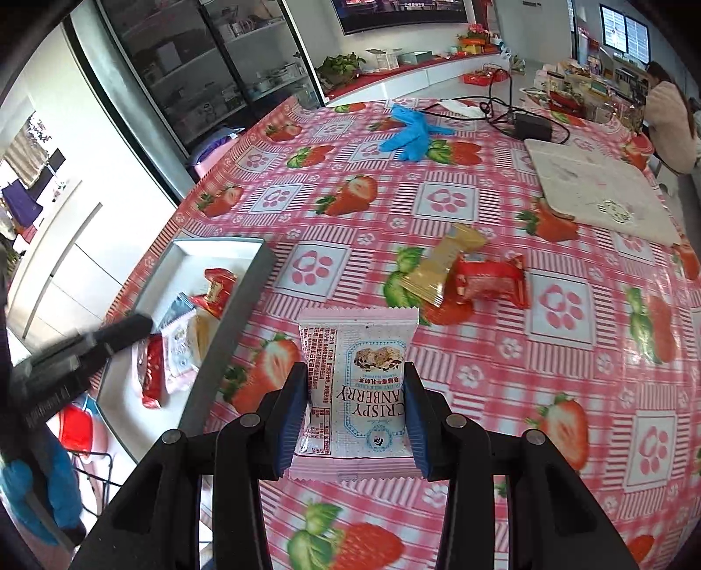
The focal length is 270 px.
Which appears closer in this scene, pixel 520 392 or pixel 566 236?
pixel 520 392

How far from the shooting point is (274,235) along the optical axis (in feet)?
1.09

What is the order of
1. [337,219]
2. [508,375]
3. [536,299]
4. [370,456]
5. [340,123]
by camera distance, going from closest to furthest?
[370,456], [508,375], [536,299], [337,219], [340,123]

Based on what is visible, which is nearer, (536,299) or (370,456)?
(370,456)

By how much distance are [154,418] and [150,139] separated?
112.8 cm

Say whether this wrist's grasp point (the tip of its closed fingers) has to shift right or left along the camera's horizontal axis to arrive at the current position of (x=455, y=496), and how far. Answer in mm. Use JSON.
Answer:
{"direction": "right", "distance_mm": 22}

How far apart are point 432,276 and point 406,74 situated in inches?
90.78

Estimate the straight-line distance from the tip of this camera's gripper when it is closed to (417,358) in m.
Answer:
0.09

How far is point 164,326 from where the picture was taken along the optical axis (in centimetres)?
28.0

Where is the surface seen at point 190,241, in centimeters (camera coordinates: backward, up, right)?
(-33.4, 8.5, -23.4)

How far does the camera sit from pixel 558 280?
19.9 cm

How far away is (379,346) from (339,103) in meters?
1.96

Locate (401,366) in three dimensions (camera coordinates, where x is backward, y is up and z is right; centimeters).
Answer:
(-10.8, -2.7, 2.0)

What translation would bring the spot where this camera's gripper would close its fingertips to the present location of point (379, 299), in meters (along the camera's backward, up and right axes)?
(-0.113, 0.037, 0.023)

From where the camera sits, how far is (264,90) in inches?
47.36

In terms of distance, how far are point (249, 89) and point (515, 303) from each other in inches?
68.20

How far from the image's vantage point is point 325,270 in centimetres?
27.8

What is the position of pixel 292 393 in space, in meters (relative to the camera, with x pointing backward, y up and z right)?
(-0.089, -0.033, -0.021)

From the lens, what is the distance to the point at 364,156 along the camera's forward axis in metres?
0.38

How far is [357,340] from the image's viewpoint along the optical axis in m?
0.11

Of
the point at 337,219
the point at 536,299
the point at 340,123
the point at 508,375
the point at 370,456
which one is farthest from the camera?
the point at 340,123

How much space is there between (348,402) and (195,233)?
16.82 inches

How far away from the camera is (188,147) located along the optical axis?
113.7 centimetres

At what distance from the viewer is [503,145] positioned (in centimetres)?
32.1

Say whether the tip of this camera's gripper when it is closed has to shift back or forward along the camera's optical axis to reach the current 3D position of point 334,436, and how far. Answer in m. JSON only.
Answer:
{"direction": "back", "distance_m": 0.033}

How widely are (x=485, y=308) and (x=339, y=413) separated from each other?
165 millimetres
